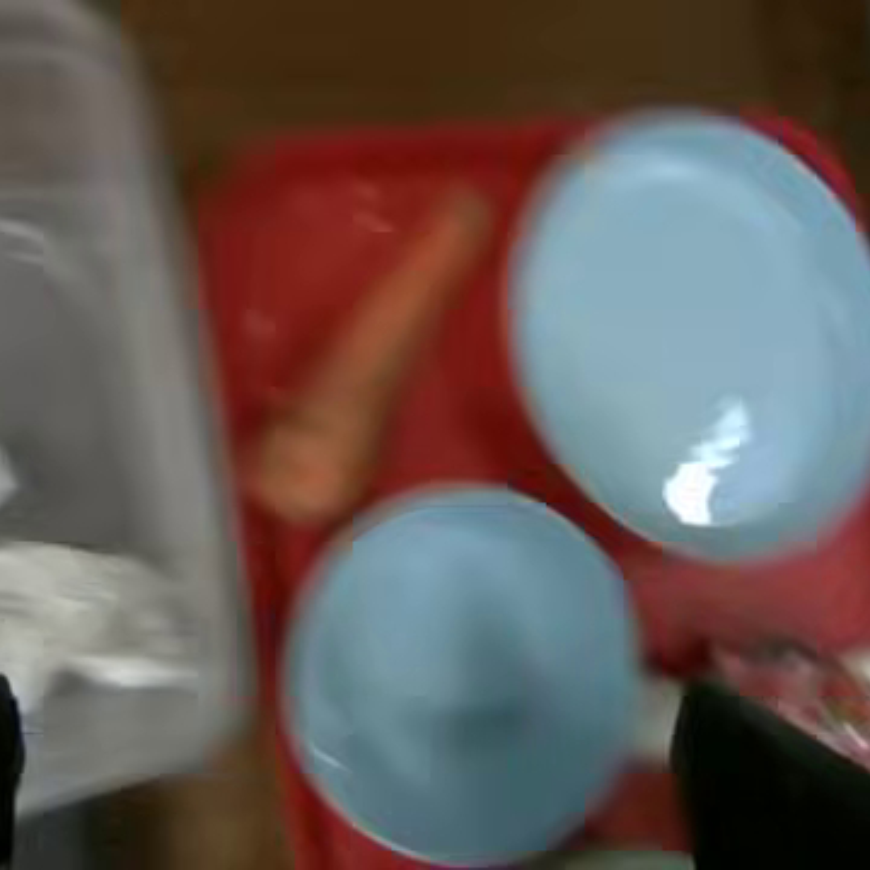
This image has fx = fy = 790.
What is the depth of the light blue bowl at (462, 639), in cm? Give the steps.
Physical size ≈ 12.1 cm
Edge pixels: (295, 618), (632, 731)
Apparent size = √((632 − 295)² + (731 − 618)²) = 355 px
Depth = focal length × physical size / apparent size = 790 × 12.1 / 355 = 26.9 cm
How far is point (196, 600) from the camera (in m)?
0.261
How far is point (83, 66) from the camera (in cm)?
18.2
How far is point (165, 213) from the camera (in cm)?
28.6
